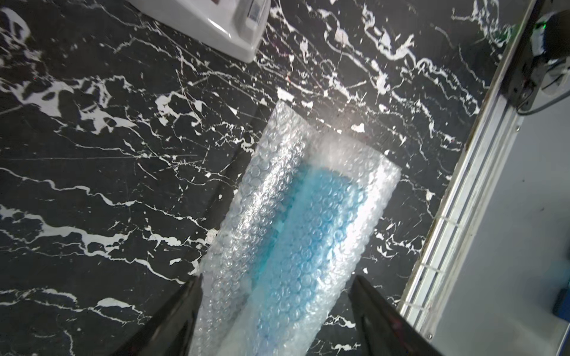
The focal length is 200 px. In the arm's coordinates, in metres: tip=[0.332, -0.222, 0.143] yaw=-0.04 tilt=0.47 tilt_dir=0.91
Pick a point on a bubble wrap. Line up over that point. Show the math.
Bubble wrap: pixel (317, 186)
Where the gripper would land: (247, 216)
Offset right in the image: about 0.070 m
Offset up in the image: about 0.029 m
Image right, in the arm's axes = (cos(yaw), sin(yaw)) = (cos(-0.04), sin(-0.04)) = (0.999, -0.040)
Image up, in the arm's axes = (-sin(yaw), cos(yaw)) = (0.040, 0.999)
Move = offset right * image right + offset up * image up = 0.070 * (0.999, -0.040) + 0.029 * (0.040, 0.999) = (0.071, 0.026) m
Goal = tip + move = (0.332, -0.222) + (0.071, 0.026) = (0.403, -0.196) m
Distance to move = sqrt(0.071^2 + 0.026^2) = 0.076 m
Already lined up (within 0.02 m)? 0.076 >= 0.02, so no
